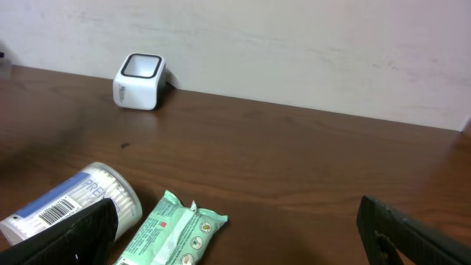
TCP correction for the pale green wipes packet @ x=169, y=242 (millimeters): 61 left and 118 down
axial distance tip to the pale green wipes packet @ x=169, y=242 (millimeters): 89
